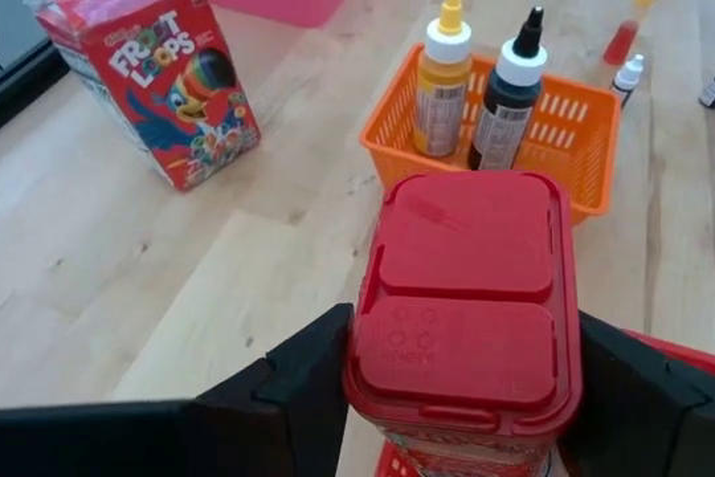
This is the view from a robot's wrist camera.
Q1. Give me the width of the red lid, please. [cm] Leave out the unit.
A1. 4.6

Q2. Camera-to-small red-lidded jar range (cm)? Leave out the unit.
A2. 8.7

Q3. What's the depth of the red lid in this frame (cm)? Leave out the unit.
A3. 8.2

